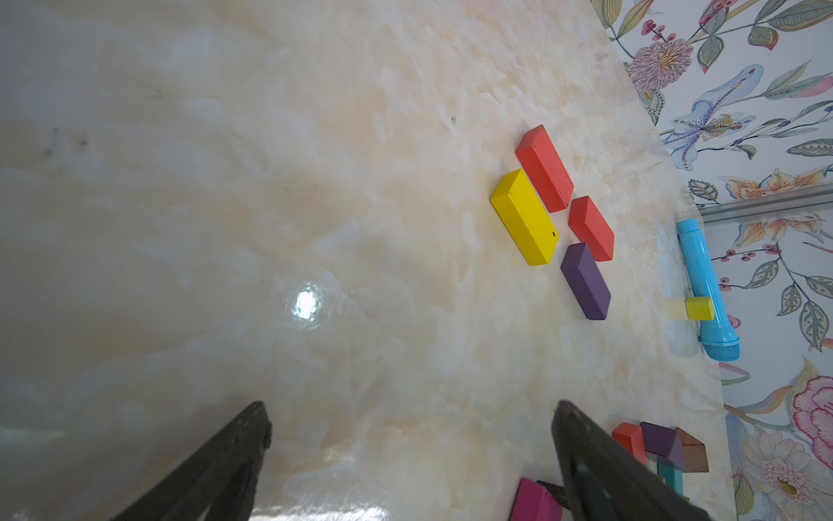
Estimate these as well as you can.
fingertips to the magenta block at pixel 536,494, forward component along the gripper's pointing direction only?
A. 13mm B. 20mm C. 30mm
C
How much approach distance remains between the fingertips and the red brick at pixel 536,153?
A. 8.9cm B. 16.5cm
B
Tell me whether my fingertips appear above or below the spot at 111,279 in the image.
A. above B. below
B
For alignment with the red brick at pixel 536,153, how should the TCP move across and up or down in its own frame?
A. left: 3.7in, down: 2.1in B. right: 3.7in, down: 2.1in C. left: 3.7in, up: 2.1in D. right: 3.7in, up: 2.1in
D
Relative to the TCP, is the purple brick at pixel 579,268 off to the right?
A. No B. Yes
B
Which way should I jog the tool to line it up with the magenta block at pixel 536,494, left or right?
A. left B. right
B
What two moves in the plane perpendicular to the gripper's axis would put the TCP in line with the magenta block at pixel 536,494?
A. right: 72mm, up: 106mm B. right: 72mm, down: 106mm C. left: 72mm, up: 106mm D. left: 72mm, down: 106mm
B
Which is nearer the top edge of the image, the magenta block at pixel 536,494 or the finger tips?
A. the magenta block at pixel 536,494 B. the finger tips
B
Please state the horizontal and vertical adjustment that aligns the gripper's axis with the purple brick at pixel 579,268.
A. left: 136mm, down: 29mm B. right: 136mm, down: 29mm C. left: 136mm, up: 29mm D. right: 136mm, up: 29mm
B
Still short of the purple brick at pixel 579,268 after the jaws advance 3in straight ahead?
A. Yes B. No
A
